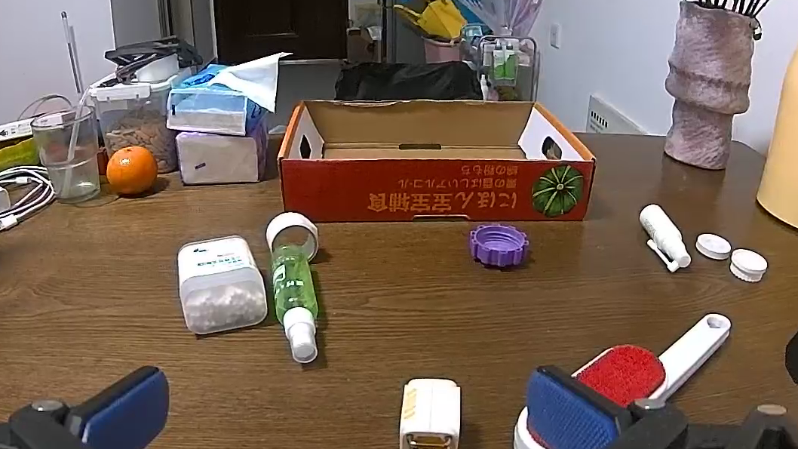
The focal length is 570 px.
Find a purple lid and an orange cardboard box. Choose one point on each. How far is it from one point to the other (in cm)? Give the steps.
Purple lid: pixel (492, 244), depth ~ 52.2 cm
Orange cardboard box: pixel (404, 160), depth ~ 56.2 cm
Difference in the image plane ~ 11.6 cm
Depth difference = 56.2 - 52.2 = 4.0 cm
Distance = sqrt(difference in the image plane**2 + depth difference**2) = sqrt(11.6**2 + 4.0**2) = 12.3 cm
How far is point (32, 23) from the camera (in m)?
2.573
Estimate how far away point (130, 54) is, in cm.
69.0
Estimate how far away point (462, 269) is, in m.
0.516
